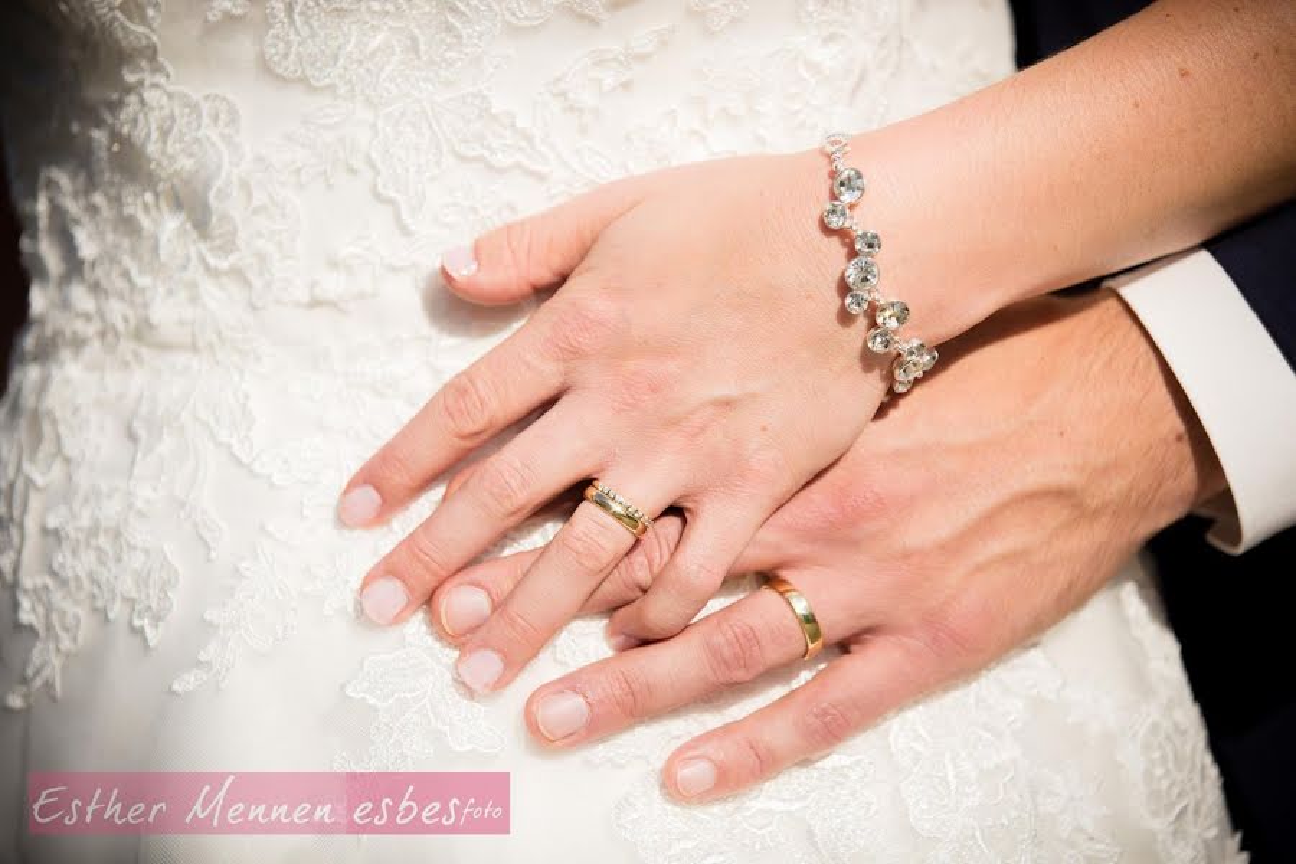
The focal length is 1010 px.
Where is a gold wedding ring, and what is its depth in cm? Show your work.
Location: (801, 614)
Endpoints: (772, 573), (821, 650)
Size in pixels = √((821 - 772)² + (650 - 573)²) = 91 px
True size ≈ 2.1 cm
Distance = focal length × true size / size in pixels = 1010 × 2.1 / 91 = 23.3 cm
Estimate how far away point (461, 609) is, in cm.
23.9
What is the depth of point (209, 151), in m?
0.248
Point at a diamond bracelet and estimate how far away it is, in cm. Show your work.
Location: (870, 274)
Endpoints: (824, 138), (907, 389)
Size in pixels = √((907 - 824)² + (389 - 138)²) = 264 px
True size ≈ 6.0 cm
Distance = focal length × true size / size in pixels = 1010 × 6.0 / 264 = 23.0 cm
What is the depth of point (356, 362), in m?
0.257
